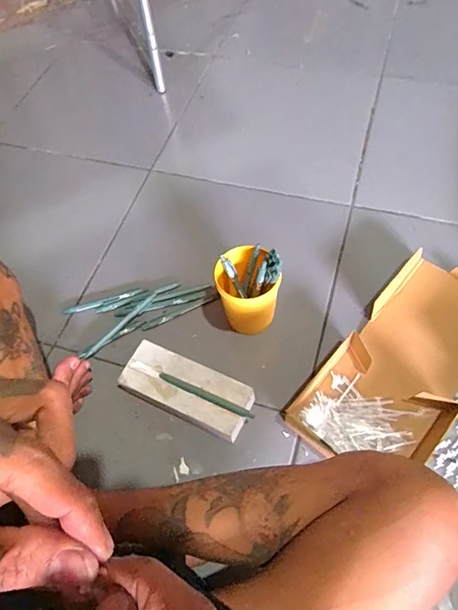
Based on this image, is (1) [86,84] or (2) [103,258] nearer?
(2) [103,258]

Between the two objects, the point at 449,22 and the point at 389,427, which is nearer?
the point at 389,427

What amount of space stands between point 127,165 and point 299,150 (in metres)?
0.346

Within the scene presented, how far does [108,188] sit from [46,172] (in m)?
0.144

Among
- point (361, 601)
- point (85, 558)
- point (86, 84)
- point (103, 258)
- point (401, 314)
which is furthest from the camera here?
point (86, 84)

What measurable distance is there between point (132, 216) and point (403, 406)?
56.0cm

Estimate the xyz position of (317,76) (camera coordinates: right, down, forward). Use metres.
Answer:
(0.200, -0.515, 0.929)

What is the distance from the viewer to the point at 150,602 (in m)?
0.148

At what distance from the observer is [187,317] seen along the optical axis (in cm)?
66.5

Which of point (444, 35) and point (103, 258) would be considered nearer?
point (103, 258)

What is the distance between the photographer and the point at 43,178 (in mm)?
830

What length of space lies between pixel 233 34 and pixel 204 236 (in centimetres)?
61.7

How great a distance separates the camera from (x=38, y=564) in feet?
0.501

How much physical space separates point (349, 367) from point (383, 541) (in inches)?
11.17

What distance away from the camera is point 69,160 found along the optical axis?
0.854 m

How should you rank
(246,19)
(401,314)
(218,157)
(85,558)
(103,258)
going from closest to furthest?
(85,558)
(401,314)
(103,258)
(218,157)
(246,19)

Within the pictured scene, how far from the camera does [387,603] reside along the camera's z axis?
1.072 ft

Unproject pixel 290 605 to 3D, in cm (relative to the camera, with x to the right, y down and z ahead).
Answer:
(5.2, 25.4, 34.8)

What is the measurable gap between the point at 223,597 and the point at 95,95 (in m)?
0.966

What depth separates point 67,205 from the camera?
2.616 ft

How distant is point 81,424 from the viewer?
0.604 meters

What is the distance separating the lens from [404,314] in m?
0.628

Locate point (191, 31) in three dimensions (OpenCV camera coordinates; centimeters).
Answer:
(-9.2, -66.4, 100.1)
